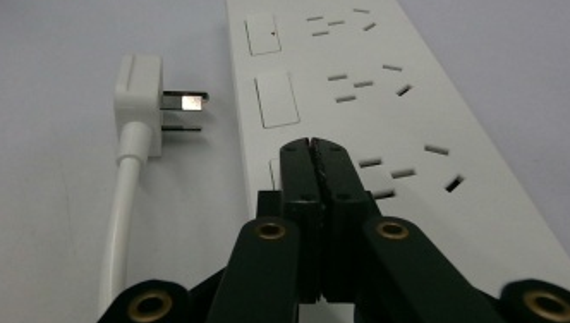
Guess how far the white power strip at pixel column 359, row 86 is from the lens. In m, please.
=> about 0.147 meters
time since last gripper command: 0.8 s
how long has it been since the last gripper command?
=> 0.8 s
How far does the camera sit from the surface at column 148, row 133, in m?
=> about 0.141 meters
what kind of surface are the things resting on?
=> they're on a plain, smooth, light grey surface.
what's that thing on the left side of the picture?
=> it's a white electrical plug with a cord attached.
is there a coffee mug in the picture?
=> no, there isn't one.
